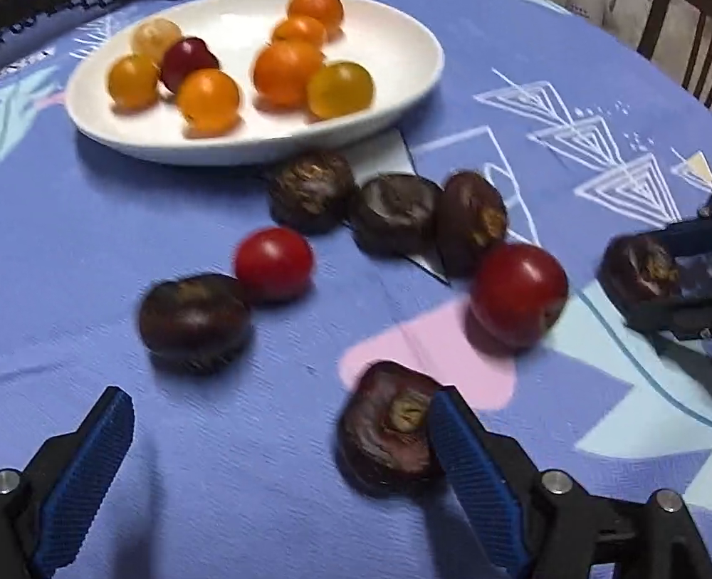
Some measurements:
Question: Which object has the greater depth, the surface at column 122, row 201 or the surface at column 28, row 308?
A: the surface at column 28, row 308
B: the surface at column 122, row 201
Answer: B

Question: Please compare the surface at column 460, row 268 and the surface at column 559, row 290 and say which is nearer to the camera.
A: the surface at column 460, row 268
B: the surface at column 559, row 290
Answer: B

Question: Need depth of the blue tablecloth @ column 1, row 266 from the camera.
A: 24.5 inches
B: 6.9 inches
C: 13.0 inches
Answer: B

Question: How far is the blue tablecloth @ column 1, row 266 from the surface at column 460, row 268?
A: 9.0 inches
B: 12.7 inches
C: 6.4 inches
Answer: A

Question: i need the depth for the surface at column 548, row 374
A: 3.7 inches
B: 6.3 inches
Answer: B

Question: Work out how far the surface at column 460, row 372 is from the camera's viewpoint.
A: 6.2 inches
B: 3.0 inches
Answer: A

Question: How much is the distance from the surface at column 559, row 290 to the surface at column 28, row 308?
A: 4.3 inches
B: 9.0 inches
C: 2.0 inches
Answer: B

